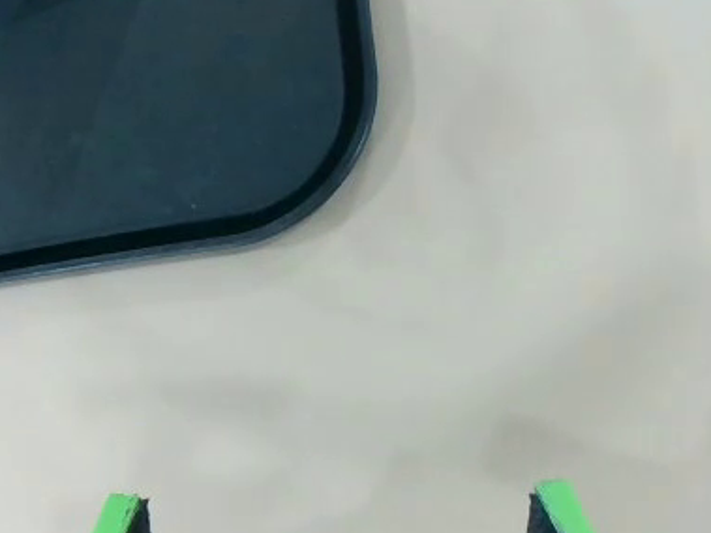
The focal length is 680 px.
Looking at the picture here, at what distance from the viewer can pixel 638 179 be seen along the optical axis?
0.755 ft

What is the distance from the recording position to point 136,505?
0.391 ft

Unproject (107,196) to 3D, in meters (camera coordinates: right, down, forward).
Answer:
(-0.102, -0.030, 0.268)

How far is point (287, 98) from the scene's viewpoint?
10.11 inches

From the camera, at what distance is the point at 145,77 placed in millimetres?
271

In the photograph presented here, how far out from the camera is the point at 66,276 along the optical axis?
27.1cm

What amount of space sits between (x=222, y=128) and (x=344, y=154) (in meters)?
0.05

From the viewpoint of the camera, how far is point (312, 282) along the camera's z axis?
25.0 cm

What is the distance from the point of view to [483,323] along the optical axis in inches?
9.28

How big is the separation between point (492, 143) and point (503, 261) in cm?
4.3

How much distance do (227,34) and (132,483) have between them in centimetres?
18.7

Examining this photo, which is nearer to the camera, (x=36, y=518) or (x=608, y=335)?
(x=608, y=335)

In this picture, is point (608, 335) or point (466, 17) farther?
point (466, 17)

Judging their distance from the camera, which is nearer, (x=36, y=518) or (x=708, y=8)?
(x=708, y=8)

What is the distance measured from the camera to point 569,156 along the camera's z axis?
0.774 ft

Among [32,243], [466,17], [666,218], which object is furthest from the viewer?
[32,243]

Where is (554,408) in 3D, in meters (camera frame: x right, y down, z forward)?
(0.070, 0.049, 0.227)

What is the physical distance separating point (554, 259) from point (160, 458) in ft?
0.55

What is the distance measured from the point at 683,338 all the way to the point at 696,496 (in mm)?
57

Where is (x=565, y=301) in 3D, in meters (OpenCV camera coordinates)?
(0.074, 0.012, 0.231)

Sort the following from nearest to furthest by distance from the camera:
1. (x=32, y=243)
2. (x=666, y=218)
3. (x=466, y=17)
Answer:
(x=666, y=218)
(x=466, y=17)
(x=32, y=243)

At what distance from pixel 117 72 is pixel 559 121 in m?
0.18

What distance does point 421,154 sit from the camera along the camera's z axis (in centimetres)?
24.7
